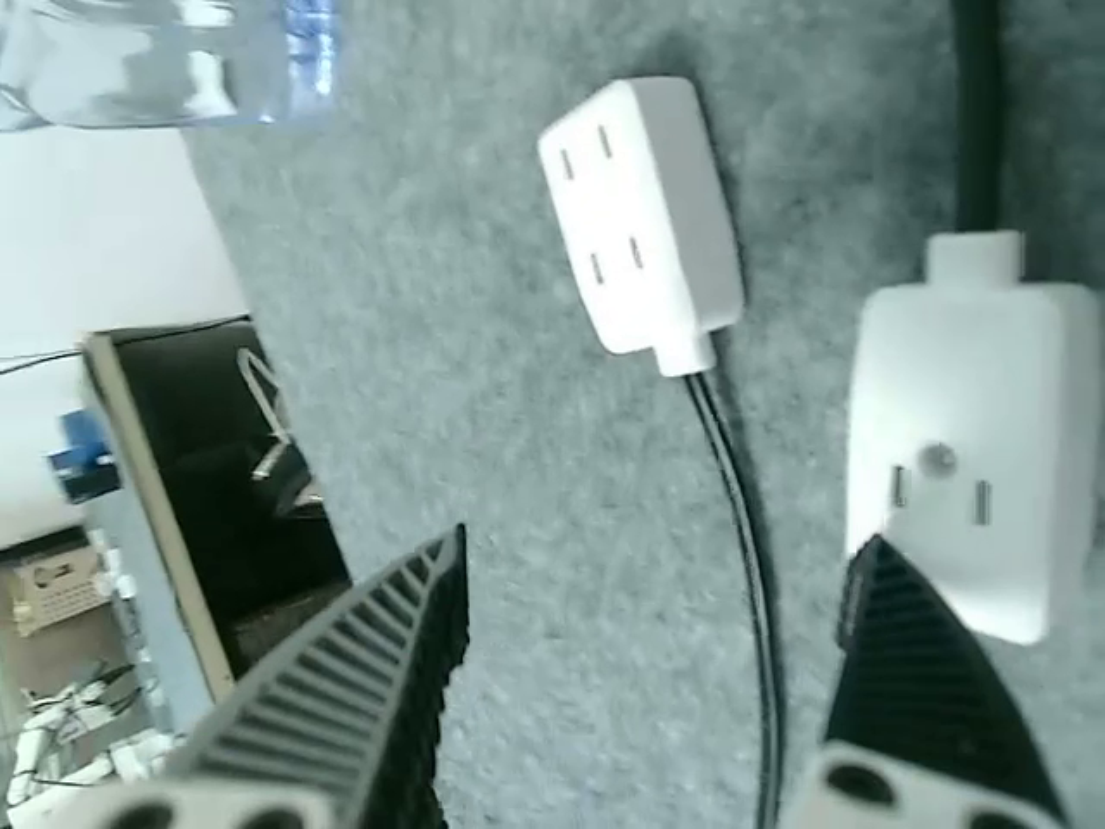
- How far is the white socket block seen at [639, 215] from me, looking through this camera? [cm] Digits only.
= 15.0
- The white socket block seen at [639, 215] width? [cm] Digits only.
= 3.4
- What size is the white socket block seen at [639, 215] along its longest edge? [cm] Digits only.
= 5.8
